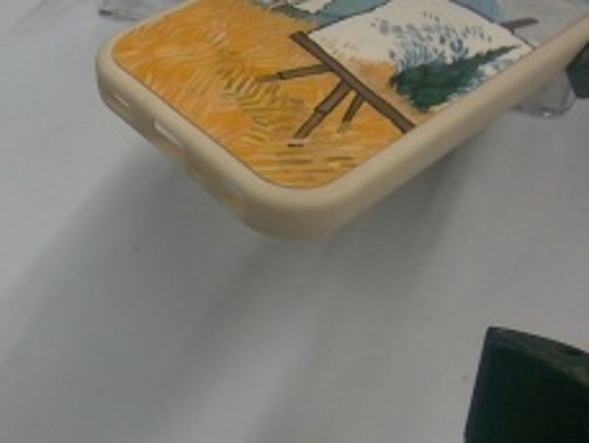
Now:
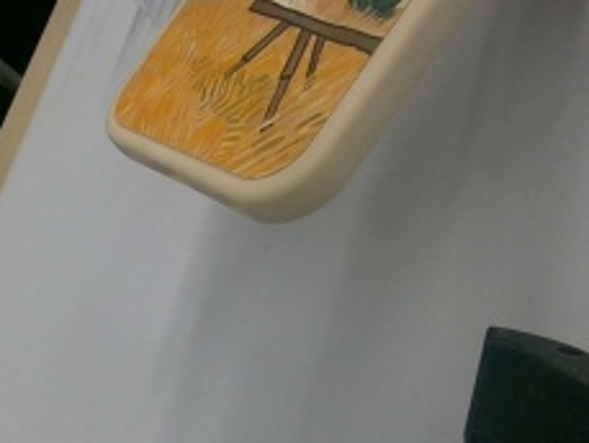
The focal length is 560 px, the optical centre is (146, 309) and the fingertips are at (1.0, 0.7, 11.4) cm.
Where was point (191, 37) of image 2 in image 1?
[220, 27]
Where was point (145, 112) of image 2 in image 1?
[154, 67]
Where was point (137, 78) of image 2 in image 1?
[147, 31]
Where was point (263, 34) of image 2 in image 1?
[302, 65]
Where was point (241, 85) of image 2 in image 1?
[273, 96]
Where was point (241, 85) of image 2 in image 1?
[273, 96]
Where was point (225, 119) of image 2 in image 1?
[250, 117]
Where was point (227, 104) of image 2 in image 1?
[255, 105]
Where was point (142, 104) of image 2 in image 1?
[151, 58]
